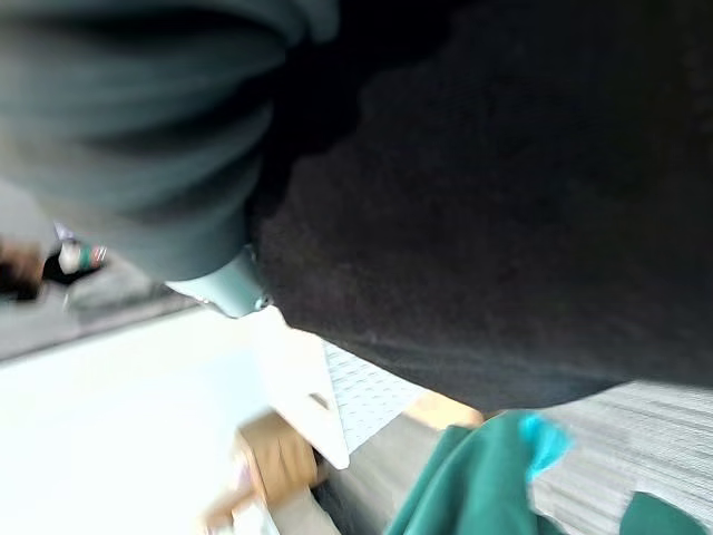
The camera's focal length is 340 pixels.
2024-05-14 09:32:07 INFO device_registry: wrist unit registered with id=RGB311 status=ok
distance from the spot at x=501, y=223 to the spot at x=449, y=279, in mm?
Roughly 17 mm.
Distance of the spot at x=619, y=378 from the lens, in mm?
I'd say 76 mm.
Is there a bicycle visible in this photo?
No, there is no bicycle visible in the photo.
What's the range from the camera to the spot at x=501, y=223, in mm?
The spot at x=501, y=223 sits about 72 mm away.
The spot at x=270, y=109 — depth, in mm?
73 mm.
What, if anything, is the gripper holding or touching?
A large dark, fabric-like surface fills the view close to the camera, but it isn't clear whether the gripper is holding or touching it.
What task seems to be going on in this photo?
It isn't clear, but it may involve handling fabric items around a white table.
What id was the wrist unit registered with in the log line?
RGB311
